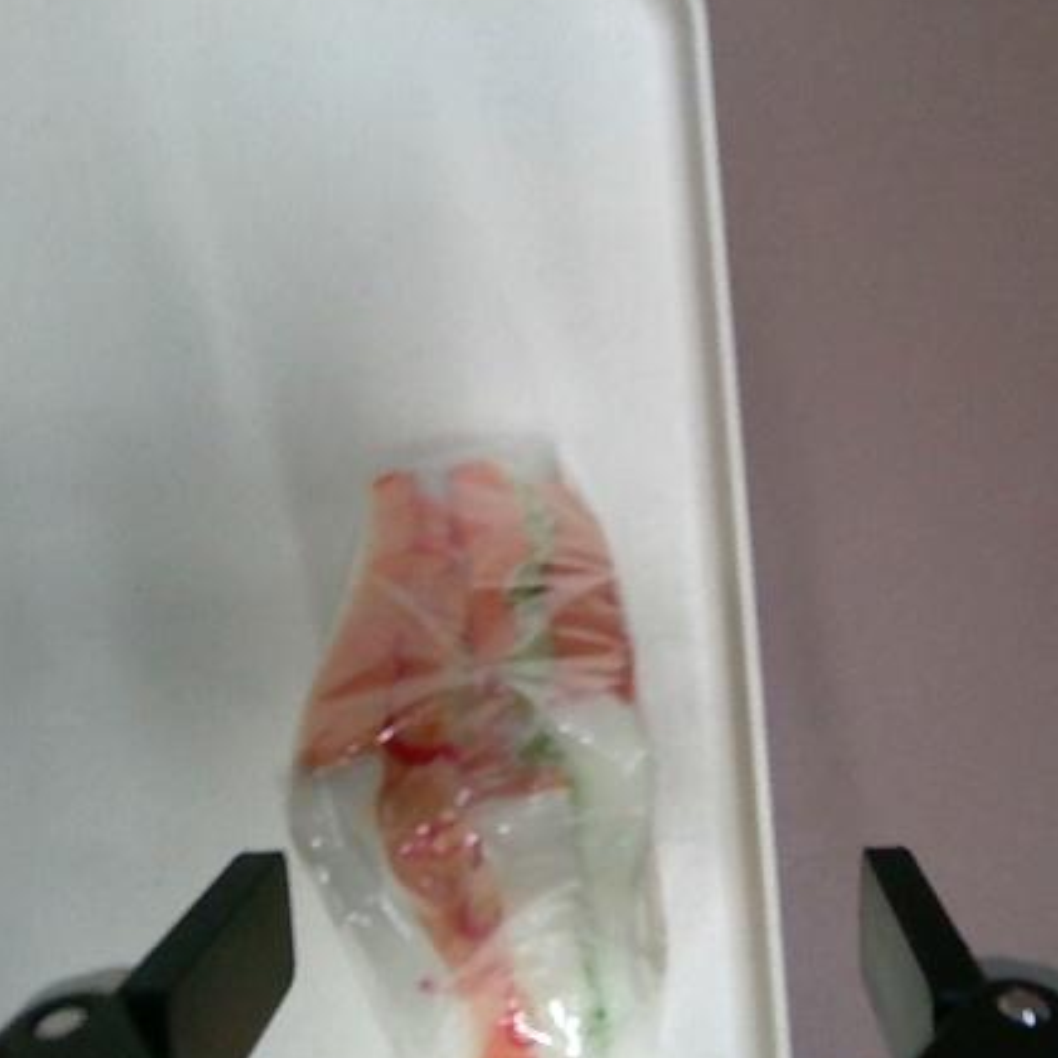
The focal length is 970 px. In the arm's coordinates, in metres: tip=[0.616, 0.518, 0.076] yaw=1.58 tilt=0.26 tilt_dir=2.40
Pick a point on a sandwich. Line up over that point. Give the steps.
Sandwich: at (479, 777)
Spot straight below the gripper: (569, 820)
Gap right in the image: about -0.017 m
Gap up in the image: about 0.010 m
Image right, in the arm's axes = (cos(yaw), sin(yaw)) = (cos(1.58), sin(1.58)) = (-0.009, 1.000)
Image up, in the arm's axes = (-sin(yaw), cos(yaw)) = (-1.000, -0.009)
Move = gap right * image right + gap up * image up = -0.017 * (-0.009, 1.000) + 0.010 * (-1.000, -0.009) = (-0.010, -0.017) m
Target = tip + move = (0.616, 0.518) + (-0.010, -0.017) = (0.606, 0.501) m
Distance to move = sqrt((-0.010)^2 + (-0.017)^2) = 0.01972 m
Lined up before the move (within 0.02 m)? 0.01972 < 0.02, so yes
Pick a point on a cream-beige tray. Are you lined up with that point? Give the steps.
Cream-beige tray: at (132, 222)
Spot straight below the gripper: (569, 820)
Gap right in the image: about -0.094 m
Gap up in the image: about 0.130 m
Image right, in the arm's axes = (cos(yaw), sin(yaw)) = (cos(1.58), sin(1.58)) = (-0.009, 1.000)
Image up, in the arm's axes = (-sin(yaw), cos(yaw)) = (-1.000, -0.009)
Move = gap right * image right + gap up * image up = -0.094 * (-0.009, 1.000) + 0.130 * (-1.000, -0.009) = (-0.129, -0.095) m
Target = tip + move = (0.616, 0.518) + (-0.129, -0.095) = (0.487, 0.423) m
Distance to move = sqrt((-0.129)^2 + (-0.095)^2) = 0.160 m
Lined up (within 0.02 m)? 0.160 >= 0.02, so no
